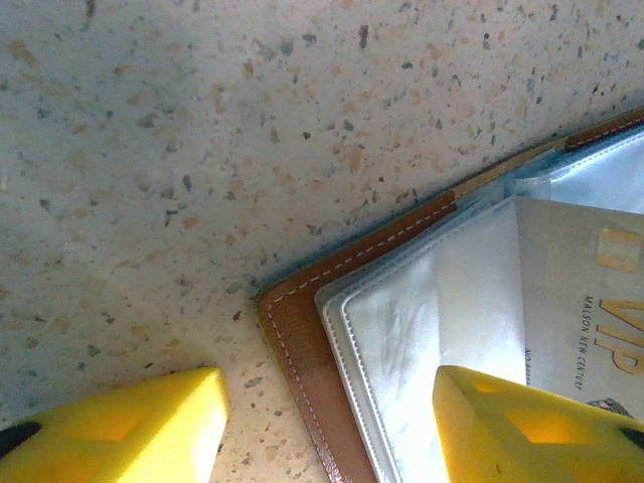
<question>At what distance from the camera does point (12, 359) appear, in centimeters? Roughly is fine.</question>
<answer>7 centimeters</answer>
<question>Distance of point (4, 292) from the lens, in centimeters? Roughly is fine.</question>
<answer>7 centimeters</answer>
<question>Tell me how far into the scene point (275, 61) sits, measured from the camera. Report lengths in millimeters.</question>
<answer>73 millimeters</answer>
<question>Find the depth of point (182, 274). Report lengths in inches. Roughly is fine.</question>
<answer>3 inches</answer>
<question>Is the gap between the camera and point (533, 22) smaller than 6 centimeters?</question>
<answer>no</answer>
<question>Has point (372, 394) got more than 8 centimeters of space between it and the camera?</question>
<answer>yes</answer>
